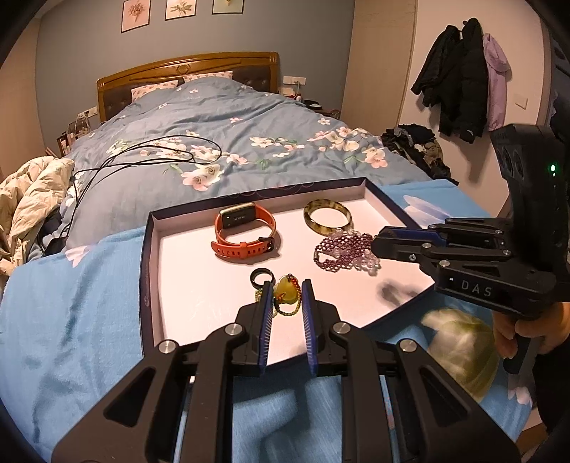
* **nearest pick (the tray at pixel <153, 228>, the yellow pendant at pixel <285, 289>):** yellow pendant
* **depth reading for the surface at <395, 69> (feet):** 5
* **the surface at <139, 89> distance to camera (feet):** 4
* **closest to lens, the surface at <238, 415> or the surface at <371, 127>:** surface at <238, 415>
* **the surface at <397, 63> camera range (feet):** 4
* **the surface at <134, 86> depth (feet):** 4
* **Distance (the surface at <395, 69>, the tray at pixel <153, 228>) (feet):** 7
